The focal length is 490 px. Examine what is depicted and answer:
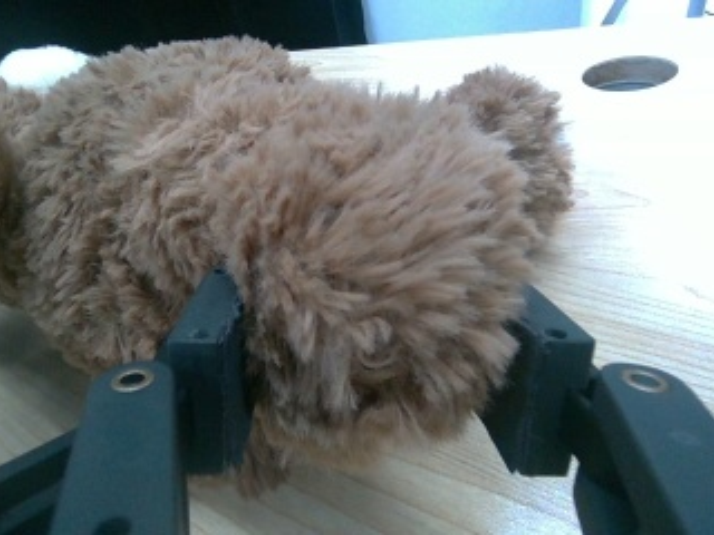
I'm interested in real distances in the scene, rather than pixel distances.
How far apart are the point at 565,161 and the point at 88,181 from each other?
170mm

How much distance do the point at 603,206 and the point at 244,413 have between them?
201 millimetres

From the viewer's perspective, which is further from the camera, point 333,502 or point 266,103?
point 333,502

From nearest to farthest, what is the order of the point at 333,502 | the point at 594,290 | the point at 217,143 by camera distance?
the point at 217,143
the point at 333,502
the point at 594,290

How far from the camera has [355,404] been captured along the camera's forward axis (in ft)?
0.264

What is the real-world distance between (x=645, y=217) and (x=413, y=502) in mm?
155

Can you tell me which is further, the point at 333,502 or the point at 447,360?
the point at 333,502

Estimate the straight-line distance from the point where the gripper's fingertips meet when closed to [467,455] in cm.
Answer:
7.5

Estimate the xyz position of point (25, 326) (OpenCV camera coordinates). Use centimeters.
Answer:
(-18.3, 3.3, 25.1)

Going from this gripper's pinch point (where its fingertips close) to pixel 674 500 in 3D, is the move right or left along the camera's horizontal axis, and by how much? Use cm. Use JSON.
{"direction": "right", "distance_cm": 3.2}

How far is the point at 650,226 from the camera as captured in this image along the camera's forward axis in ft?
0.691

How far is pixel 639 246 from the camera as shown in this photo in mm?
204

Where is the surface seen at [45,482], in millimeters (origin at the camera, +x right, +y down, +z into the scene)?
(-41, 29, 60)

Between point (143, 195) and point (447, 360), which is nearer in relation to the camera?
point (447, 360)

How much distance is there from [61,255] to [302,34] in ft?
4.600

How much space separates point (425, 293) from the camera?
0.251ft

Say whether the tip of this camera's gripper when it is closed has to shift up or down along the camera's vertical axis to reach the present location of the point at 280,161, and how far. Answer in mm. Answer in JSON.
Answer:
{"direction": "up", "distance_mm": 25}

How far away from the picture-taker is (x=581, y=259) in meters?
0.205

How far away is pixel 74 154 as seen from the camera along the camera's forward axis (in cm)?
14.9

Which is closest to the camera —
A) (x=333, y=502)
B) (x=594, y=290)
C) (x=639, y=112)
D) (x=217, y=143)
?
(x=217, y=143)

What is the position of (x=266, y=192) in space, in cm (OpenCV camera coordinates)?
(-1.6, -1.3, 8.3)

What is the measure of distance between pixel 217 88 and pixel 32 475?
10.2cm

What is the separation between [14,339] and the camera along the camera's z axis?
24.4 centimetres

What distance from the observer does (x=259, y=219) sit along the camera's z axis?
81 millimetres

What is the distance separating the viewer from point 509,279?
80 mm

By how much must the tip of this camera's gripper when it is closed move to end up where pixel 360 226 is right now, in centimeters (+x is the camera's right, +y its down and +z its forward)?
(0.1, -1.3, -3.3)

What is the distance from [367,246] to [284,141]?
0.027m
